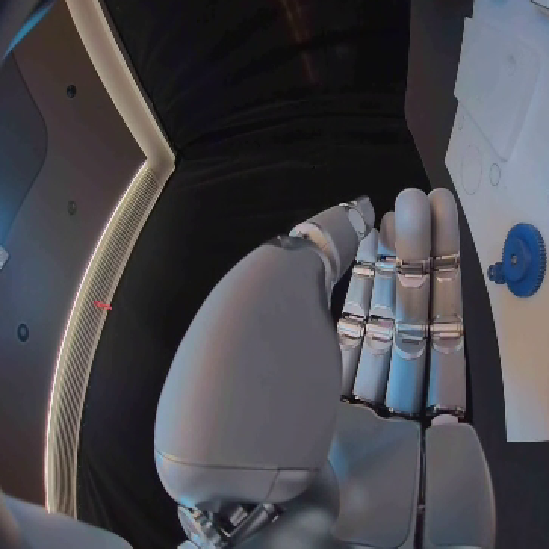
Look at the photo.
The spot at (198, 147) closer than the spot at (272, 197)?
a. No
b. Yes
=> a
Which is closer to the camera if you compare the spot at (474, 406) and the spot at (259, 121)?
a. the spot at (474, 406)
b. the spot at (259, 121)
=> a
If I'm looking through this camera, how far away is the spot at (176, 115)?
a. 9.2 feet
b. 4.7 feet
=> b
Could you estimate how far the spot at (266, 111) is from the camera?
a. 8.3 feet
b. 5.6 feet
c. 3.9 feet
d. 12.1 feet
=> c
How far does the spot at (194, 212) lie from the point of view of this shot?
a. 1.3 feet
b. 4.0 feet
c. 2.3 feet
=> b
